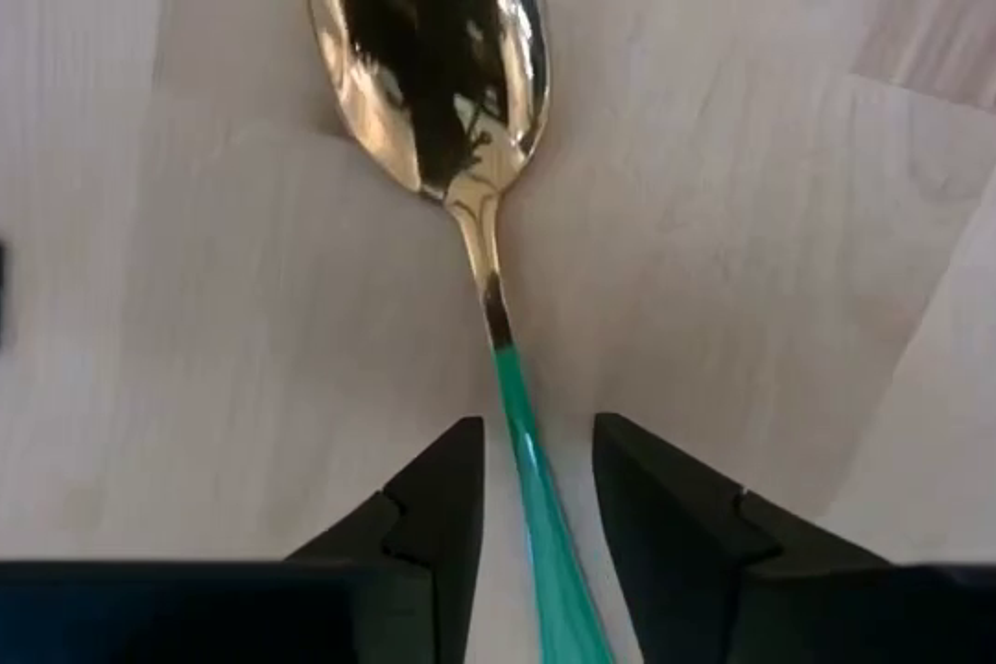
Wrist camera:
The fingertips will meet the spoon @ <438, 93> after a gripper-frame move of 1 inch to the left, 2 inches up and 0 inches forward.
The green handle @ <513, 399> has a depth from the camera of 4 inches.
